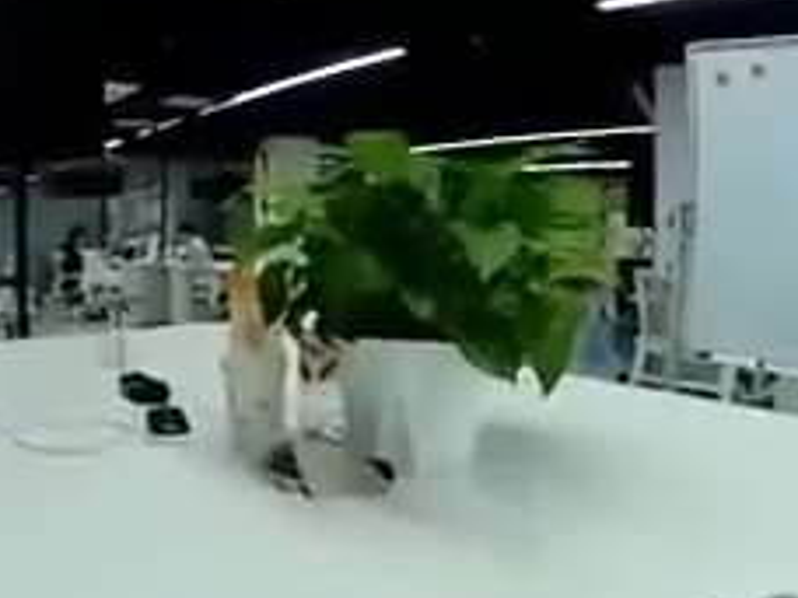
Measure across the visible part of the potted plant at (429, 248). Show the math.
Real size ≈ 26.4 cm
Opposite edges: (356, 139), (513, 374)
Size in the image = √((513 − 356)² + (374 − 139)²) = 283 px
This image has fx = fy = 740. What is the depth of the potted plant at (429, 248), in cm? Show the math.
Distance from the camera = focal length × real size ÷ size in the image = 740 × 26.4 ÷ 283 = 69.0 cm
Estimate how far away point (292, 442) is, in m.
0.737
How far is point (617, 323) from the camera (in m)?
4.243
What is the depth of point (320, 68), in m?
5.335
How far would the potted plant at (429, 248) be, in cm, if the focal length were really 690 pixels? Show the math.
Distance from the camera = focal length × real size ÷ size in the image = 690 × 26.4 ÷ 283 = 64.4 cm
